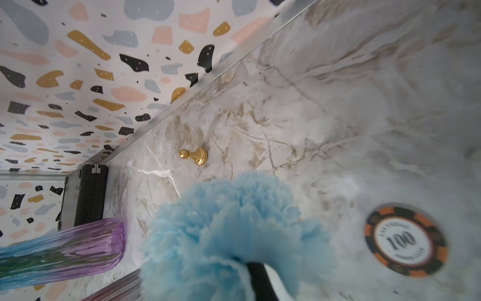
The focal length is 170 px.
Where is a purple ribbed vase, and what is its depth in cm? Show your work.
Position in the image: (82, 251)
Edges: (55, 233), (66, 279)
Apparent size = √((66 - 55)² + (279 - 233)²) = 47 px
Real size ≈ 8.8 cm
Depth = focal length × real size / apparent size = 170 × 8.8 / 47 = 31.8 cm
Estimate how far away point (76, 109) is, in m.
0.372
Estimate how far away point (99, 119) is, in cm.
41.5
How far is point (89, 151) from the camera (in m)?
0.585
